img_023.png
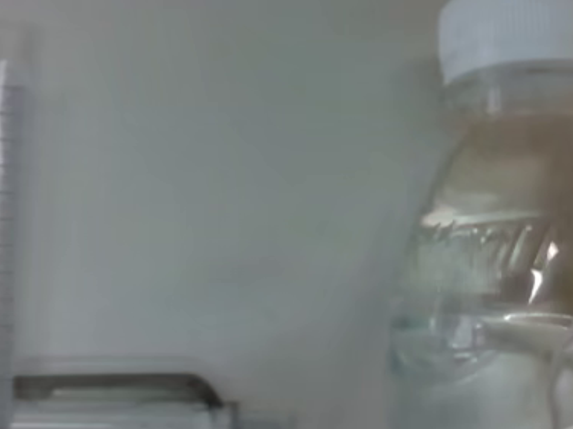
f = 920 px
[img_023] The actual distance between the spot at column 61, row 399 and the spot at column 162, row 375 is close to 0.020 meters.
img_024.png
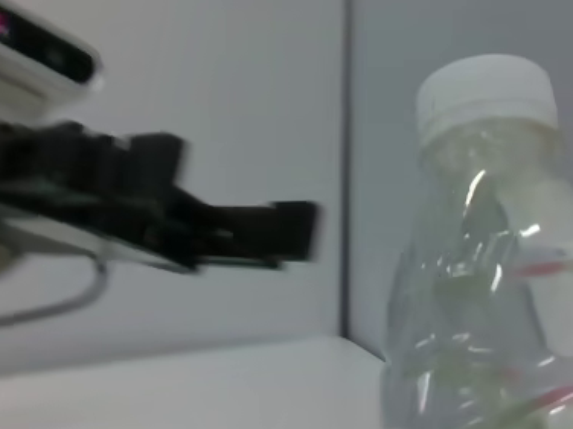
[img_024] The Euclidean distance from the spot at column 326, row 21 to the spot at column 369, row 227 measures 0.198 meters.
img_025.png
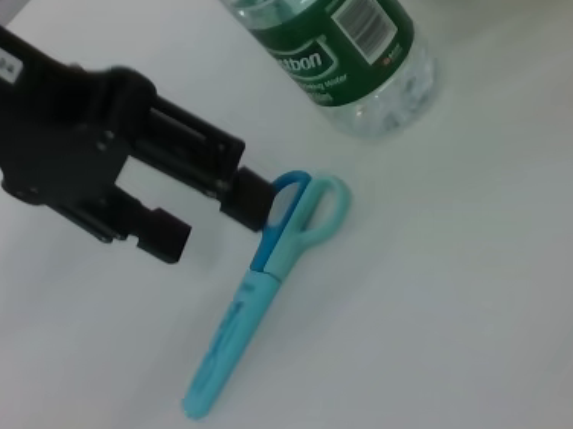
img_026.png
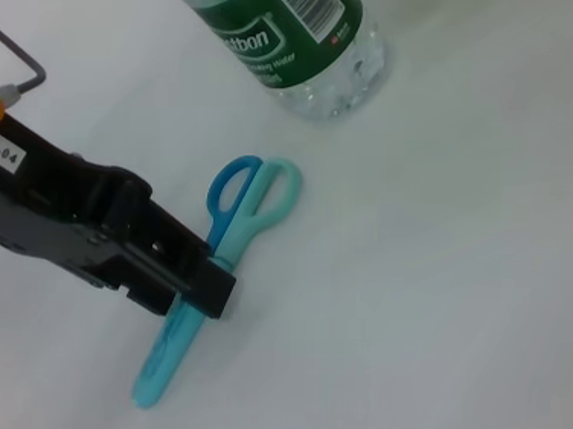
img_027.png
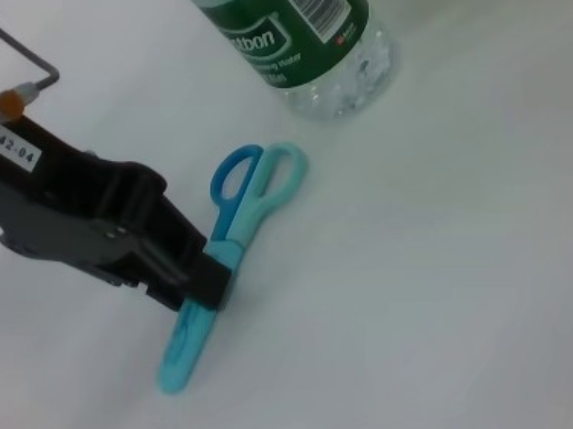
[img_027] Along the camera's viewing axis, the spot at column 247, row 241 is 0.403 meters out.
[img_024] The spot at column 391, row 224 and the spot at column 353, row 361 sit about 0.132 meters from each other.
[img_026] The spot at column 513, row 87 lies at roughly 0.366 meters from the camera.
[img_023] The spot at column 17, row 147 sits 0.196 meters from the camera.
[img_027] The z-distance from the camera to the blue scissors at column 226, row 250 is 0.402 meters.
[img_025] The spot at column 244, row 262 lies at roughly 0.434 meters from the camera.
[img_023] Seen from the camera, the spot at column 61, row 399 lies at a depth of 0.187 meters.
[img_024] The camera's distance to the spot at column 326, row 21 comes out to 0.863 meters.
